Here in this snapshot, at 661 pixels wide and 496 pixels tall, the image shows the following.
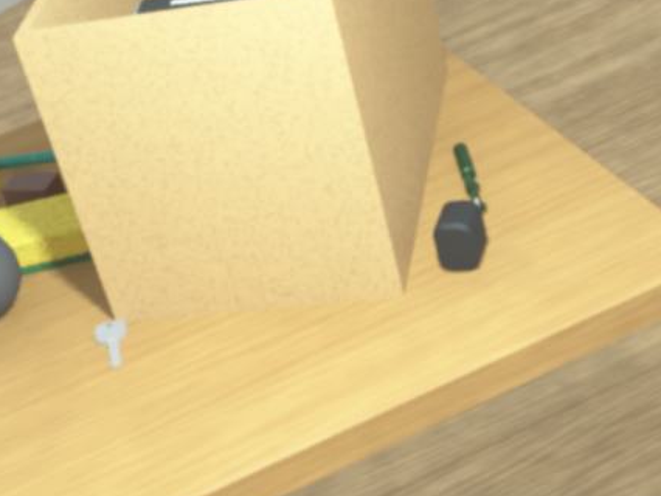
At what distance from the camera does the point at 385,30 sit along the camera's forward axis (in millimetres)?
1151

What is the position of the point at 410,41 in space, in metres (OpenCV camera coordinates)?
(0.056, -0.146, 1.230)

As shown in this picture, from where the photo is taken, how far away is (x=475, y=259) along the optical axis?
3.691ft

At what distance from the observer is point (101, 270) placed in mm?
1152

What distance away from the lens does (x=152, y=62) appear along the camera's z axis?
105.3cm

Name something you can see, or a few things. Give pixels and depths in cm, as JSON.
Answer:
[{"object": "key", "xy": [112, 338], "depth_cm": 115.6}, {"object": "plug", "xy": [460, 236], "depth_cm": 111.6}]

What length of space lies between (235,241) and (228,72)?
12.5 centimetres

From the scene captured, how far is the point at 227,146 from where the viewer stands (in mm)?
1080

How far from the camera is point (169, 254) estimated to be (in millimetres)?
1136

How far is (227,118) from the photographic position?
106.8 centimetres

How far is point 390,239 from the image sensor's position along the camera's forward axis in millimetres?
1103

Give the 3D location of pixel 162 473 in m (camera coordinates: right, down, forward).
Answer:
(-0.101, 0.135, 1.032)
